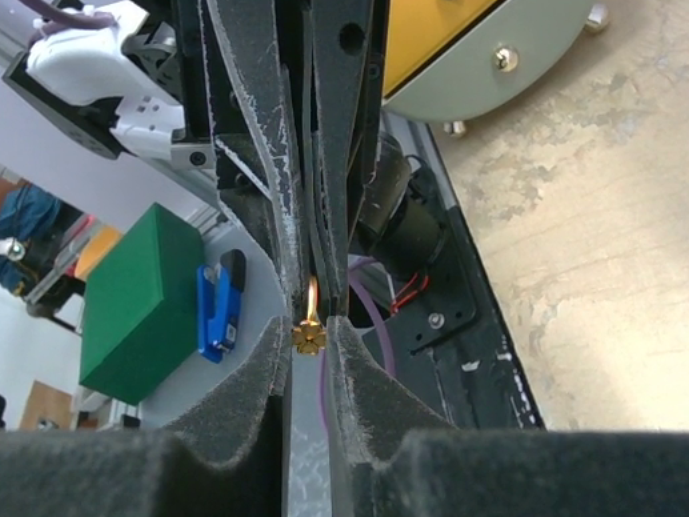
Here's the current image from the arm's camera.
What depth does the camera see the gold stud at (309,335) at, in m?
approximately 0.126 m

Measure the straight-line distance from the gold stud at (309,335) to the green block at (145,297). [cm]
approximately 62.5 cm

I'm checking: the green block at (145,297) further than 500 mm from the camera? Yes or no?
yes

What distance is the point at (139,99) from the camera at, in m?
approximately 0.504 m

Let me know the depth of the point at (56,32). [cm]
approximately 42.7 cm

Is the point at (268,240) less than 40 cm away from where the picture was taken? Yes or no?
yes

